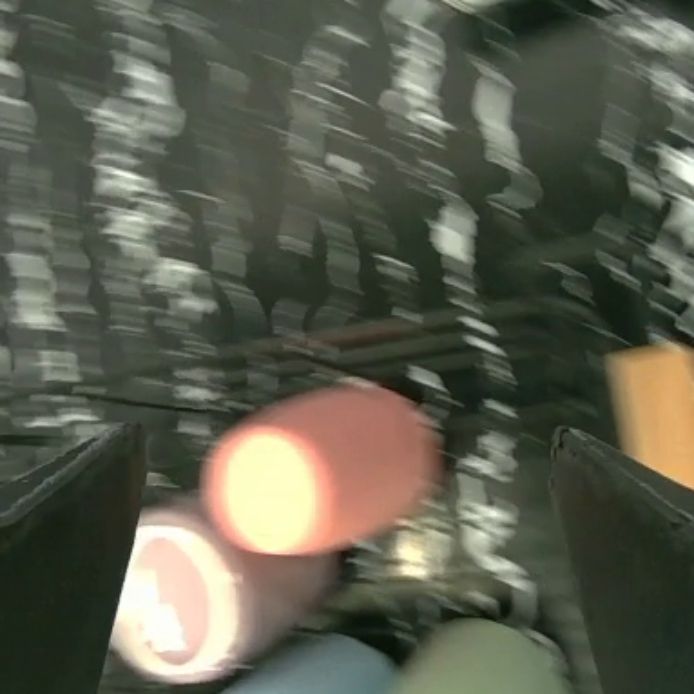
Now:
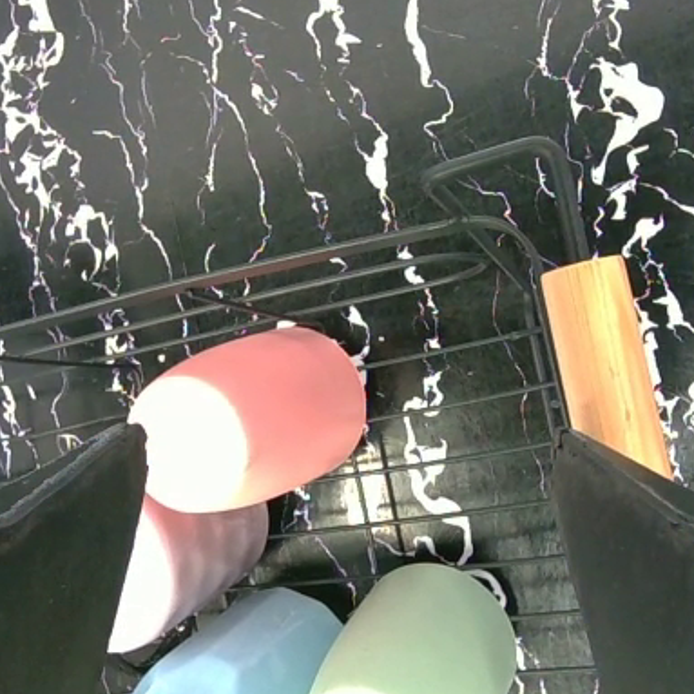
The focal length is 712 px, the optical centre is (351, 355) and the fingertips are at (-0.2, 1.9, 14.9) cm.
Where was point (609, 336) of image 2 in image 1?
[683, 422]
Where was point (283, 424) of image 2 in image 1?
[350, 476]
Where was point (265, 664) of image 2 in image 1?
out of view
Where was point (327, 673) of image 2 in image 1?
out of view
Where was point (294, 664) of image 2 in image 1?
out of view
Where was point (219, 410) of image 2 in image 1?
[291, 458]
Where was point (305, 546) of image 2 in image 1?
[371, 597]
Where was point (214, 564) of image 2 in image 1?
[283, 607]
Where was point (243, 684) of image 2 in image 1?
out of view
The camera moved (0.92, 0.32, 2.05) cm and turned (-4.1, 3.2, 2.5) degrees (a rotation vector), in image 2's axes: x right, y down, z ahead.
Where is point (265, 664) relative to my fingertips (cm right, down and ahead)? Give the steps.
In image 1: out of view, so can't triangulate
Depth ≈ 30.0 cm
Right of the camera = (x − centre x) × depth / focal length = (265 − 351) × 30.0 / 712 = -3.6 cm
Down from the camera = (y − centre y) × depth / focal length = (664 − 355) × 30.0 / 712 = 13.0 cm
From the fingertips = (right, down, depth) − fingertips = (-3.6, 13.0, 30.0) − (-0.2, 1.9, 14.9) = (-3.4, 11.1, 15.1) cm
Would the fingertips close on that exact spot? no
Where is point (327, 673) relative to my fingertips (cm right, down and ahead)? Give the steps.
In image 1: out of view, so can't triangulate
Depth ≈ 26.7 cm
Right of the camera = (x − centre x) × depth / focal length = (327 − 351) × 26.7 / 712 = -0.9 cm
Down from the camera = (y − centre y) × depth / focal length = (673 − 355) × 26.7 / 712 = 11.9 cm
From the fingertips = (right, down, depth) − fingertips = (-0.9, 11.9, 26.7) − (-0.2, 1.9, 14.9) = (-0.7, 10.0, 11.8) cm
Would the fingertips close on that exact spot? no
